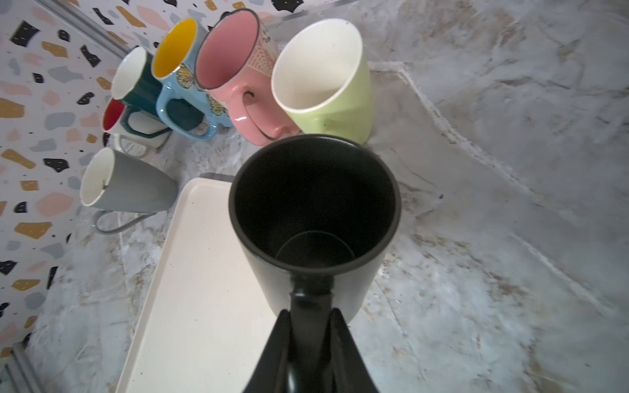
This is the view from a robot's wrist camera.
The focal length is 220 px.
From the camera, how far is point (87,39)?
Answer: Approximately 56.5 centimeters.
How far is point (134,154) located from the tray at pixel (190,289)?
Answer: I get 34.9 centimeters.
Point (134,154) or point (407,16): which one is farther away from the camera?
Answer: I think point (134,154).
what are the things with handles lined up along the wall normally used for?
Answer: Drinking hot drinks like coffee or tea
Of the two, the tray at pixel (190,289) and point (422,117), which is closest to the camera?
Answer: Point (422,117) sits closer.
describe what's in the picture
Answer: A gripper is at a cup with a dark inside above a pale tray on a marbled surface, with a row of colourful mugs along a terrazzo-patterned backdrop.
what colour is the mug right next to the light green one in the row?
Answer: Pink
